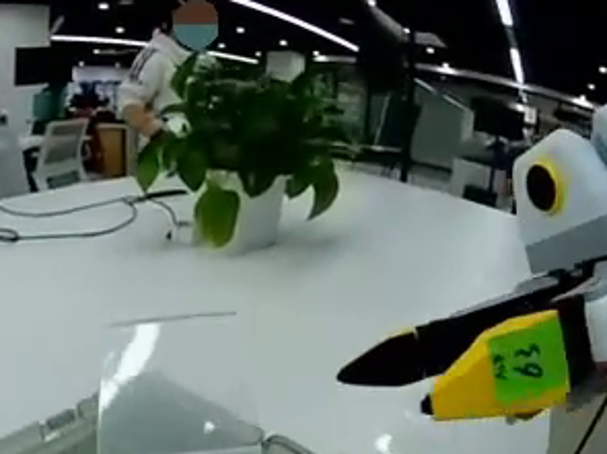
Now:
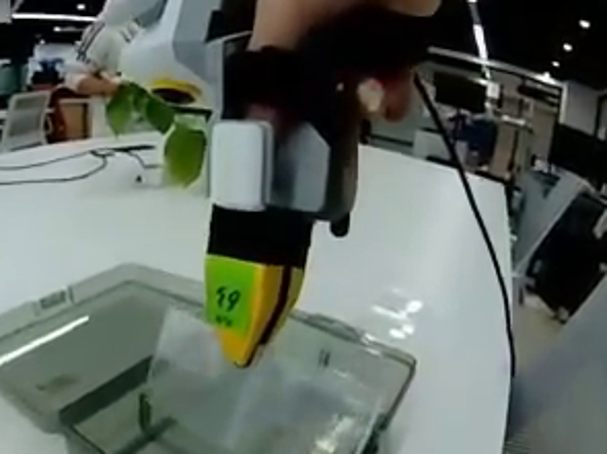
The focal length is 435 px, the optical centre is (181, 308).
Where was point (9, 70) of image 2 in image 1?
[48, 95]
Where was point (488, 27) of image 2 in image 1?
[524, 51]
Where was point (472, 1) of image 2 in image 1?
[508, 24]
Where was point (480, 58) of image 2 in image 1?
[517, 82]
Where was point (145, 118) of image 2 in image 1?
[175, 174]
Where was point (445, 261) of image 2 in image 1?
hidden
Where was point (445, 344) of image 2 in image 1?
out of view
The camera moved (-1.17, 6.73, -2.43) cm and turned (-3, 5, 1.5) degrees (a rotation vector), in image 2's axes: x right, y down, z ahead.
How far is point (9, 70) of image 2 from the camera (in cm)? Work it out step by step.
Match in image 1: (48, 95)
Lens distortion: too large to triangulate
Depth by eye ≈ 308.4 cm
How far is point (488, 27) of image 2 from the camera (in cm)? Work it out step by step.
Match in image 1: (524, 51)
Lens distortion: too large to triangulate
Depth by eye ≈ 341.1 cm
